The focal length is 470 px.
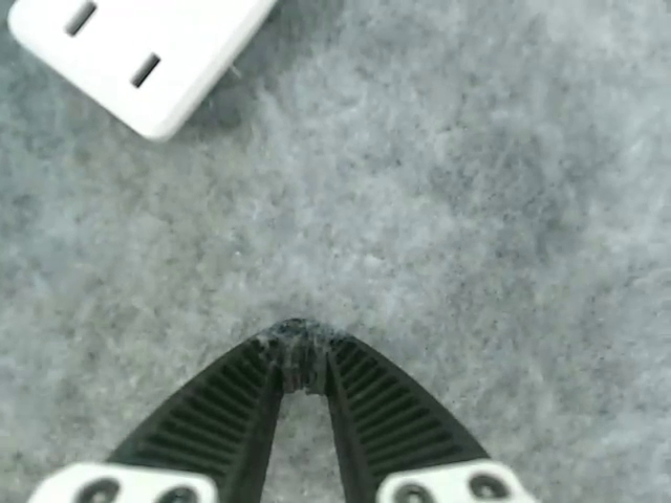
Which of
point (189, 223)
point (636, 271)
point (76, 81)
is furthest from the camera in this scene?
point (636, 271)

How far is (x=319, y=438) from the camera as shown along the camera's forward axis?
0.403ft

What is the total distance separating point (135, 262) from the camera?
10.6 cm

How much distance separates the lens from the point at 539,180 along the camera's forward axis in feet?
0.38

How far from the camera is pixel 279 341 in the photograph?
0.11 metres

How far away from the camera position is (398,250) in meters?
0.12

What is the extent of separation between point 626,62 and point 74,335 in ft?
0.47

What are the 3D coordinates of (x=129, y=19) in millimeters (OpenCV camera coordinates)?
(-35, -38, 78)

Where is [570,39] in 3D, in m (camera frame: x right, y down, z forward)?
(0.052, -0.050, 0.110)

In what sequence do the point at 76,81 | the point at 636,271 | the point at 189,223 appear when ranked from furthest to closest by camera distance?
the point at 636,271
the point at 189,223
the point at 76,81

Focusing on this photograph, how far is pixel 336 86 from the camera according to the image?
10.6cm

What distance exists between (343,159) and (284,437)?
0.235 ft

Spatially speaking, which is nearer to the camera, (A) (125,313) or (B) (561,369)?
(A) (125,313)

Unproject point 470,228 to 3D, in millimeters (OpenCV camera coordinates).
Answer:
(31, -6, 117)

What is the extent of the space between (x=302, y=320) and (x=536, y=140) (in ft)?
0.23

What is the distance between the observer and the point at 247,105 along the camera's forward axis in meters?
0.10

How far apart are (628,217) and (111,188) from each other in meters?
0.12

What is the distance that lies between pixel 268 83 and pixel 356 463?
3.11 inches

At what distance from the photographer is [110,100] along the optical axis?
0.262 feet

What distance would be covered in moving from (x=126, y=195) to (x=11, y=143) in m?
0.02

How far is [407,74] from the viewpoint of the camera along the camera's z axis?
0.11 m

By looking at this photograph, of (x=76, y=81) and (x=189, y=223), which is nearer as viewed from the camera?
(x=76, y=81)

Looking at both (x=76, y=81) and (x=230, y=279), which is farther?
(x=230, y=279)
